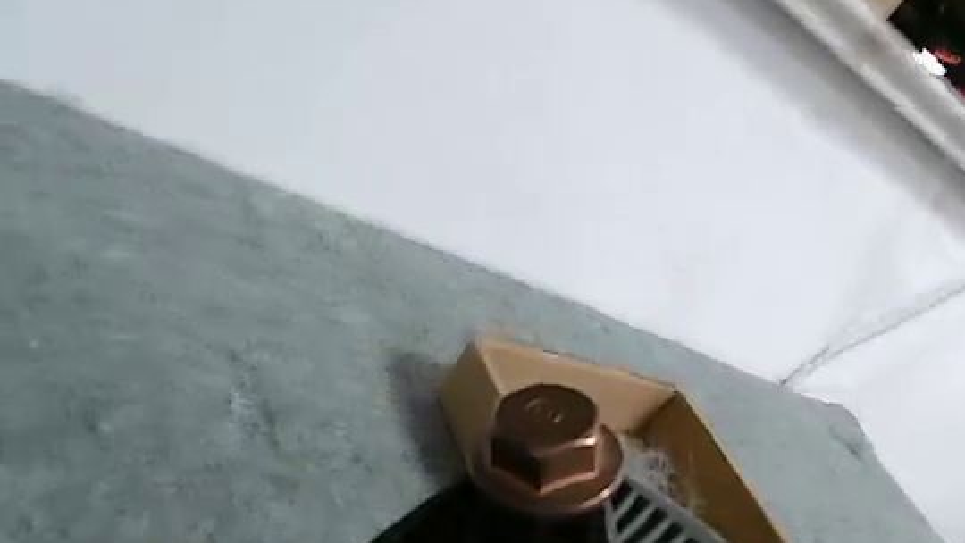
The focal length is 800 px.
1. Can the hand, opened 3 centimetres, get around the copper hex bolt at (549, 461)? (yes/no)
yes
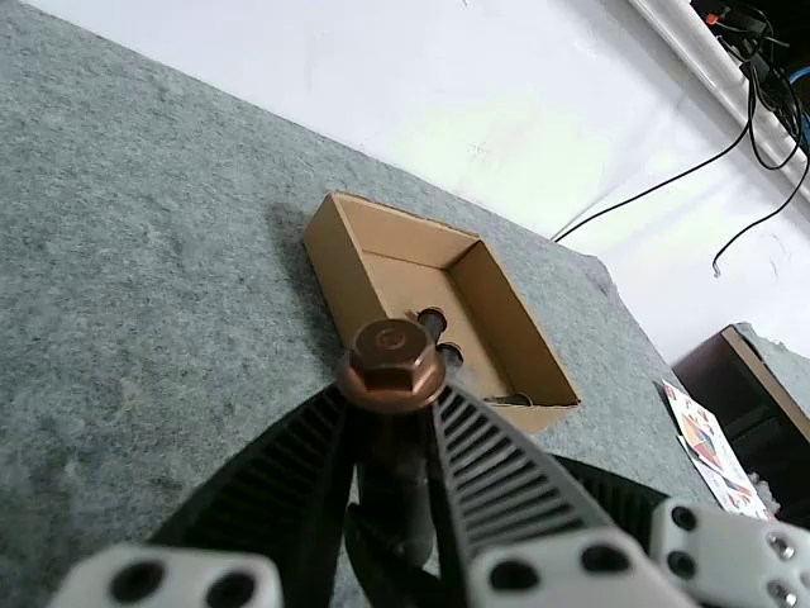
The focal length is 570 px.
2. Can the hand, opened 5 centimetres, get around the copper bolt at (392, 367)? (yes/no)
yes
